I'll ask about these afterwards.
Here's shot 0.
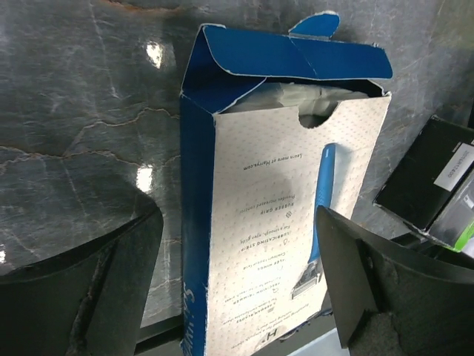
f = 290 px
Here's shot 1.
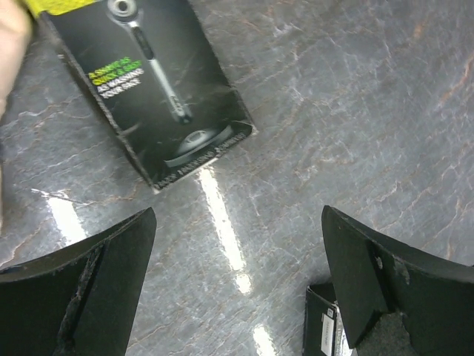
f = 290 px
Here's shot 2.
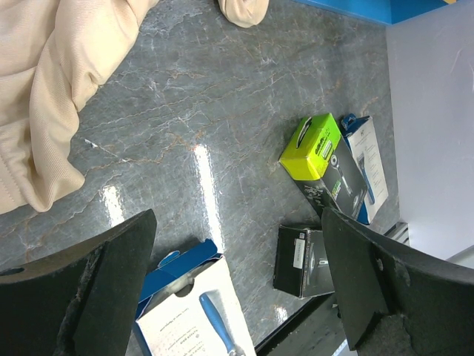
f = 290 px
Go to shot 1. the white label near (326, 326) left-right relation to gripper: right
